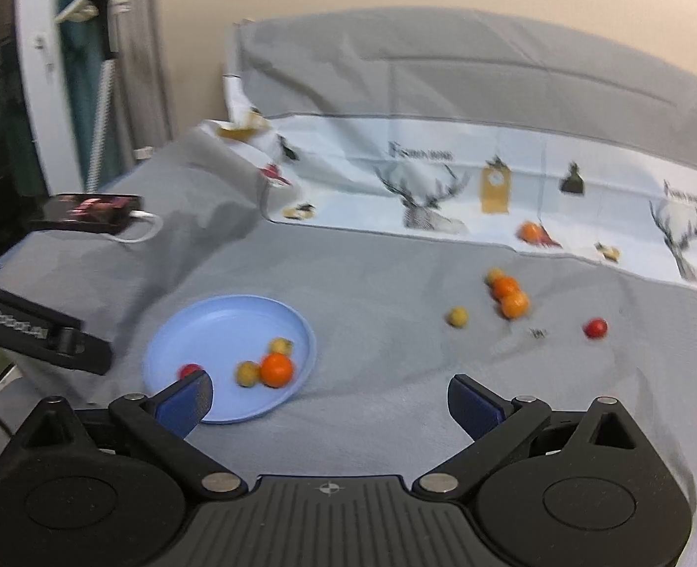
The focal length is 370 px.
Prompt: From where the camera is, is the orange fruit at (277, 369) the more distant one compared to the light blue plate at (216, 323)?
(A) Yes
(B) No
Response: (B)

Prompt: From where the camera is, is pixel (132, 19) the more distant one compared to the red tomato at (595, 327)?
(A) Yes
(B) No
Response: (A)

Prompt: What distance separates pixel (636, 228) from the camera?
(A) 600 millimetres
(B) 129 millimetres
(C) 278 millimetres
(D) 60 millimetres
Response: (A)

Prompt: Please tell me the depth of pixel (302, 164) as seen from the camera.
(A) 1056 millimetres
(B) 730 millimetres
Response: (B)

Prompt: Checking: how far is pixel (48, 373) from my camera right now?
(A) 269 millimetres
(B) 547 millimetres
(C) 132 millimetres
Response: (A)

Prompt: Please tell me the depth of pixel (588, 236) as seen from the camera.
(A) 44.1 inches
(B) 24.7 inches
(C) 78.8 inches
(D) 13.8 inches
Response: (B)

